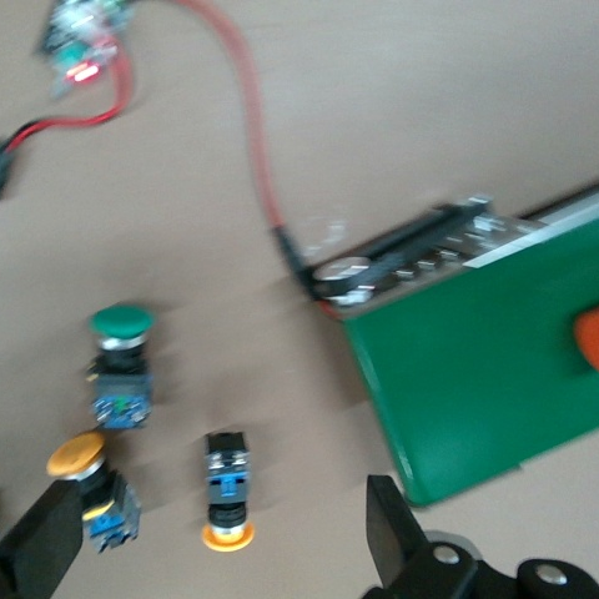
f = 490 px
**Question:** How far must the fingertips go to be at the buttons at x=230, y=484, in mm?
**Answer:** 185 millimeters.

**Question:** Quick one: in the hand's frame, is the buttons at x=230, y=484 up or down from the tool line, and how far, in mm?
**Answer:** 79 millimeters down.

